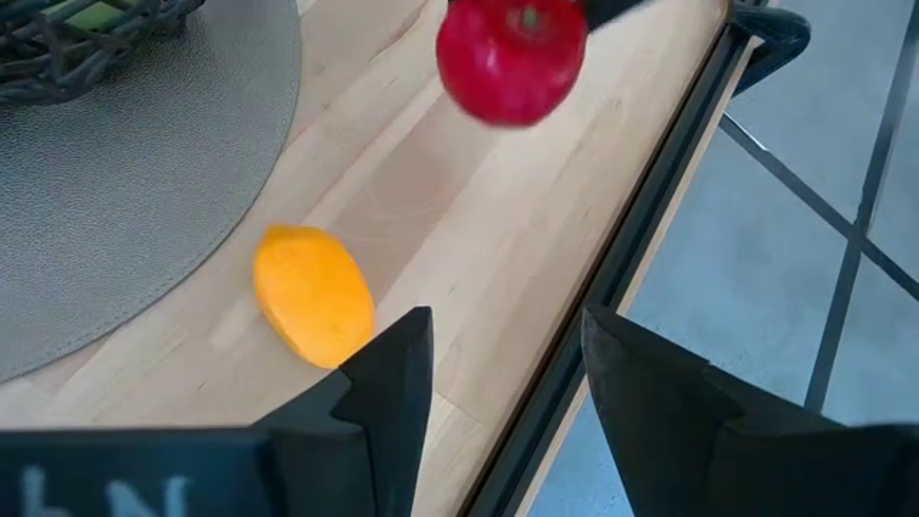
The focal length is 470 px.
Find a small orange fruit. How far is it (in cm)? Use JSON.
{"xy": [313, 293], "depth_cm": 21.4}
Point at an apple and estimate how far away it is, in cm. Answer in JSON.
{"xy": [510, 59], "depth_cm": 19.3}
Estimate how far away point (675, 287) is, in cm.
129.0
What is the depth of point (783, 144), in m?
1.57
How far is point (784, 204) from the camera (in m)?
1.51
